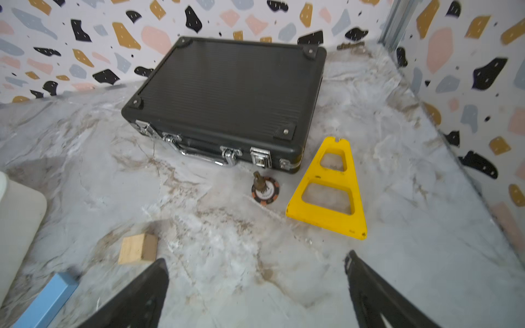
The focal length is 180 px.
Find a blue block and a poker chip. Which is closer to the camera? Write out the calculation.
Blue block: pixel (48, 303), depth ≈ 22.7 cm
Poker chip: pixel (265, 197), depth ≈ 26.2 cm
Compare the depths: 22.7 < 26.2
Closer: blue block
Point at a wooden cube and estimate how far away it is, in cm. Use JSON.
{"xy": [139, 246], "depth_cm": 22.6}
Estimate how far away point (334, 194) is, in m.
0.251
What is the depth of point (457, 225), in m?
0.218
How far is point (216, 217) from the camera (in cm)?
26.1
